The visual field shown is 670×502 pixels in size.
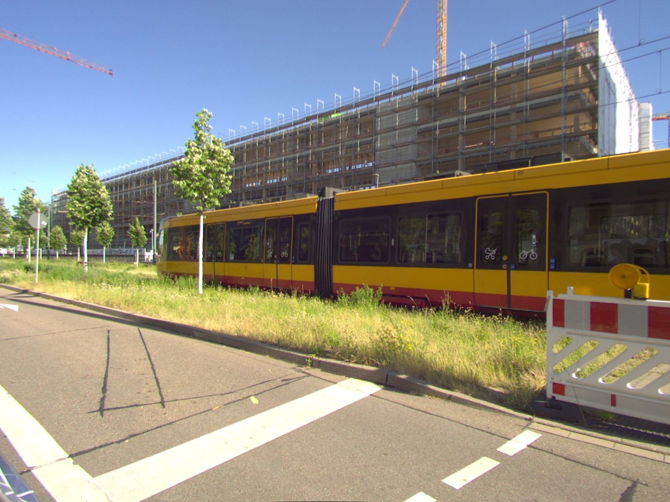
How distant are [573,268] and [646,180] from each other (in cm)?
186

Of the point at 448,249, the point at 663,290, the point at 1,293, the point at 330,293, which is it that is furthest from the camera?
the point at 1,293

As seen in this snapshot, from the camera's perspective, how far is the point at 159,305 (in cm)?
954

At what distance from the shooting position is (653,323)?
3.38m

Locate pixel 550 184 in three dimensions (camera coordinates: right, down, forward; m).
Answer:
(4.26, -1.28, 8.40)

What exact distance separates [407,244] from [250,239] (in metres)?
6.69

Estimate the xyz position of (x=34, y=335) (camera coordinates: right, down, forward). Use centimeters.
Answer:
(-512, 140, 697)

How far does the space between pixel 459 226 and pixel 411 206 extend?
1312 mm

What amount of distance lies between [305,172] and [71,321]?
192 ft

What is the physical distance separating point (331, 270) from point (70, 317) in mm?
6664

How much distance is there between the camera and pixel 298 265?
13.5 meters

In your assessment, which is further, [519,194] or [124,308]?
[124,308]

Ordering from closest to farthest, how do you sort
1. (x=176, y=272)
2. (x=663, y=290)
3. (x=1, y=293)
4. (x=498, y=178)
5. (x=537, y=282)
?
(x=663, y=290) → (x=537, y=282) → (x=498, y=178) → (x=1, y=293) → (x=176, y=272)

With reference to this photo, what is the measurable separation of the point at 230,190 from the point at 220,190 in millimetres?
328

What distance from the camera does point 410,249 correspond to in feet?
35.9

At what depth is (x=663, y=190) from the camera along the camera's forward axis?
23.6 feet

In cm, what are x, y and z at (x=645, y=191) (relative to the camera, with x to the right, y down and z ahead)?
(537, -99, 738)

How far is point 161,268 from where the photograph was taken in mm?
20374

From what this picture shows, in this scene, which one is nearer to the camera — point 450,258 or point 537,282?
point 537,282

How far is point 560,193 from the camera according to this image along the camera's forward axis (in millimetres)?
8370

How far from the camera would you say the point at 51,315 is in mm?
9221

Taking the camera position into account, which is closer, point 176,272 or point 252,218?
point 252,218

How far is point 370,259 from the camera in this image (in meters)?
11.3
